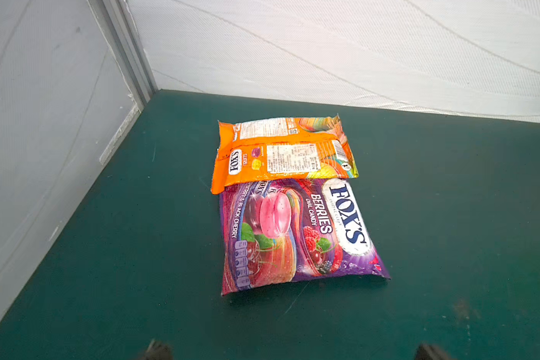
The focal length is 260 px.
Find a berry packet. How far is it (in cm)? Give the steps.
Position in the image: (296, 235)
Opposite edges: (224, 239), (364, 225)
Apparent span = sqrt((364 - 224)**2 + (239 - 225)**2) = 141 px
Physical span ~ 13.6 cm
Distance from the camera = focal length * physical span / apparent span = 260 * 13.6 / 141 = 25.1 cm
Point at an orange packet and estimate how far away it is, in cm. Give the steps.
Position in the image: (275, 148)
Opposite edges: (216, 158), (348, 142)
Apparent span = sqrt((348 - 216)**2 + (158 - 142)**2) = 133 px
Physical span ~ 16.5 cm
Distance from the camera = focal length * physical span / apparent span = 260 * 16.5 / 133 = 32.3 cm
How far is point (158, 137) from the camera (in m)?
0.36
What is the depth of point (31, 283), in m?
0.24
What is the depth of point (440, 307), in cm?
23.4
